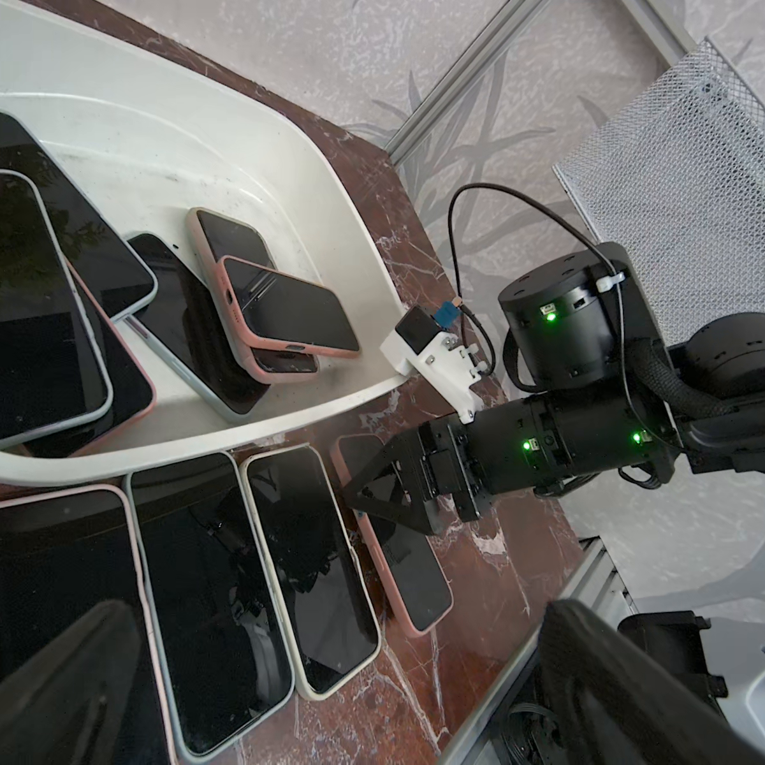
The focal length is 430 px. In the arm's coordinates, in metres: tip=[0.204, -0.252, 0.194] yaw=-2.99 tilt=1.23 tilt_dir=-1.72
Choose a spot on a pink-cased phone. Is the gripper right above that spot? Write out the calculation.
Pink-cased phone: at (290, 305)
Where the gripper would land: (102, 680)
Gap right in the picture ≈ 0.062 m
Gap up in the picture ≈ 0.249 m
Picture right, in the arm's axes = (cos(yaw), sin(yaw)) = (cos(-2.99), sin(-2.99)) = (-0.989, -0.151)
Picture up, in the arm's axes = (-sin(yaw), cos(yaw)) = (0.151, -0.989)
Move = gap right · picture right + gap up · picture up = 0.062 · (-0.989, -0.151) + 0.249 · (0.151, -0.989) = (-0.024, -0.256) m
Target = tip + move = (0.204, -0.252) + (-0.024, -0.256) = (0.180, -0.508) m
Length of the move = √((-0.024)² + (-0.256)²) = 0.257 m
Lined up (within 0.02 m)? 0.257 ≥ 0.02, so no
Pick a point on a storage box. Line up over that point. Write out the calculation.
Storage box: at (191, 166)
Where the gripper would land: (102, 680)
Gap right in the picture ≈ -0.041 m, ignoring height (the point only appears right of the landing spot because of the viewpoint)
Gap up in the picture ≈ 0.375 m
Picture right, in the arm's axes = (cos(yaw), sin(yaw)) = (cos(-2.99), sin(-2.99)) = (-0.989, -0.151)
Picture up, in the arm's axes = (-sin(yaw), cos(yaw)) = (0.151, -0.989)
Move = gap right · picture right + gap up · picture up = -0.041 · (-0.989, -0.151) + 0.375 · (0.151, -0.989) = (0.097, -0.365) m
Target = tip + move = (0.204, -0.252) + (0.097, -0.365) = (0.301, -0.617) m
Length of the move = √(0.097² + (-0.365)²) = 0.378 m
Lined up already (within 0.02 m)? 0.378 ≥ 0.02, so no
